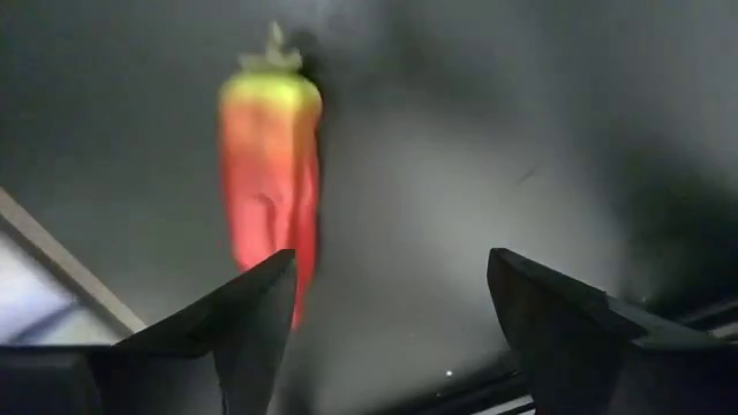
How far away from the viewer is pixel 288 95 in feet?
0.47

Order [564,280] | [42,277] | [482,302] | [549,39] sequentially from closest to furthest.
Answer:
[564,280], [549,39], [482,302], [42,277]

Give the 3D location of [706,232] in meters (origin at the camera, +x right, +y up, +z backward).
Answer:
(0.170, -0.014, -0.187)

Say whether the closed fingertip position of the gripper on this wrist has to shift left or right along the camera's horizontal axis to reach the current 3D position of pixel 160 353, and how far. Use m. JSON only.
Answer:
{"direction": "left", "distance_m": 0.036}

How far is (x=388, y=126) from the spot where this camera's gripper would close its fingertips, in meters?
0.09

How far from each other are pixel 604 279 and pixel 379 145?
0.14 meters

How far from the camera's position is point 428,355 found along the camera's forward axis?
0.24 meters

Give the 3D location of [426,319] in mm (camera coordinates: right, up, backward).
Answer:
(35, -69, -225)

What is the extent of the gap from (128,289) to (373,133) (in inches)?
7.29

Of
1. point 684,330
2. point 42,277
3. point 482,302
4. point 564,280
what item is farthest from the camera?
point 42,277

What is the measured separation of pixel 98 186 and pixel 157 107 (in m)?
0.06

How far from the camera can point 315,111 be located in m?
0.15

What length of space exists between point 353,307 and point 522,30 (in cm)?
16.8

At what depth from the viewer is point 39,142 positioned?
0.651ft

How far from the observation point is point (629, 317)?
0.218 feet

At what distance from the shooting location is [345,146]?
0.19 meters

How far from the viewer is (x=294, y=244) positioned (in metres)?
0.18

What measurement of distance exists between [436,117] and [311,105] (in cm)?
6.0

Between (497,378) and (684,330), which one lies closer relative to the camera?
(684,330)

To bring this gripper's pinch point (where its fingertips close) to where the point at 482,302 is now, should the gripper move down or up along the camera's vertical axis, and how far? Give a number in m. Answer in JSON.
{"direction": "down", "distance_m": 0.038}

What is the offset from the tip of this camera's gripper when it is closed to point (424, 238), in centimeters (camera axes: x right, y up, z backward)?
(2.1, 0.1, -9.3)

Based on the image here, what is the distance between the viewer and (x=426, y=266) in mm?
210

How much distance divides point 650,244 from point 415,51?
15.5 centimetres

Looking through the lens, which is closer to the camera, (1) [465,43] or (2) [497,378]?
(1) [465,43]

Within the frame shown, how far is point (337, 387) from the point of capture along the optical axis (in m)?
0.26

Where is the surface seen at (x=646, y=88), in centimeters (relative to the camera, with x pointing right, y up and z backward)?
(12.2, 5.1, -16.3)

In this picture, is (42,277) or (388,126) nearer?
(388,126)
